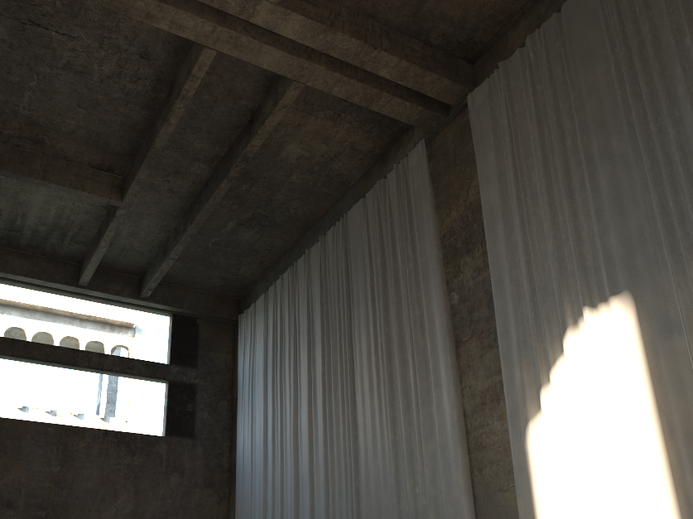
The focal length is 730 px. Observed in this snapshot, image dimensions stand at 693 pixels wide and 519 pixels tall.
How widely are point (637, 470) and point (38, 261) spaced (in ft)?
44.4

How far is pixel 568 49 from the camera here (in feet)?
32.2

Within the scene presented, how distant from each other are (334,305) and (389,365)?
2466 millimetres

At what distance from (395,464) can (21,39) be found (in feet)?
27.6

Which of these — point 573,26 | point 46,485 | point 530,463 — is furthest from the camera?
point 46,485

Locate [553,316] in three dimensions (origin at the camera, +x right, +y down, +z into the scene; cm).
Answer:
(251, 70, 887)

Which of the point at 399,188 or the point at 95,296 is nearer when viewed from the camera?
the point at 399,188

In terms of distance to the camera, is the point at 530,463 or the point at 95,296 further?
the point at 95,296

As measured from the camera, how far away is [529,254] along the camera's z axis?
949 cm

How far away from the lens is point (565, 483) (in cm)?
803

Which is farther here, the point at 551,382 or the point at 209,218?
the point at 209,218

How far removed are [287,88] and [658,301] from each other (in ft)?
21.1

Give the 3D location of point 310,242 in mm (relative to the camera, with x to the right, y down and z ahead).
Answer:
(-763, -358, 15680)

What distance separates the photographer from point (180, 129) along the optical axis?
12933mm

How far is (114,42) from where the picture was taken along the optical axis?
11.2m

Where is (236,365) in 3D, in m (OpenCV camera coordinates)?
(-2.74, 2.63, 17.85)

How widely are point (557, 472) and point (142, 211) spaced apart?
10143 mm

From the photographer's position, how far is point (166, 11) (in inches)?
396

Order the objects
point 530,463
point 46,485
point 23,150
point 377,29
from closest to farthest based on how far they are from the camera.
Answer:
point 530,463 → point 377,29 → point 23,150 → point 46,485

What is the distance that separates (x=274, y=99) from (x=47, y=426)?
8.58 meters

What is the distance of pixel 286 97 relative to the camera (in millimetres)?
11576

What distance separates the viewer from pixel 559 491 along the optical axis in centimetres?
800

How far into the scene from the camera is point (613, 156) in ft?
28.5
